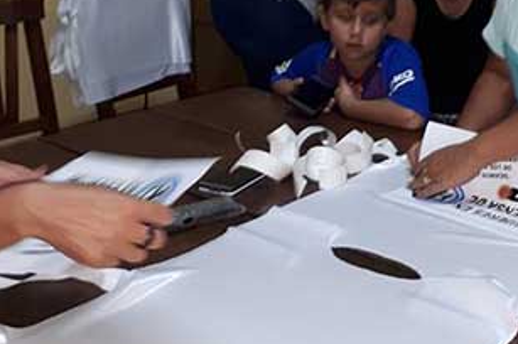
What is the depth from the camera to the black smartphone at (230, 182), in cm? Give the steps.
Edges: (194, 188), (266, 177)
Real size across the line of sight ≈ 12.2 cm
Apparent size = √((266 − 194)² + (188 − 177)²) = 73 px
Focal length ≈ 880 px
Depth = focal length × real size / apparent size = 880 × 12.2 / 73 = 147.1 cm
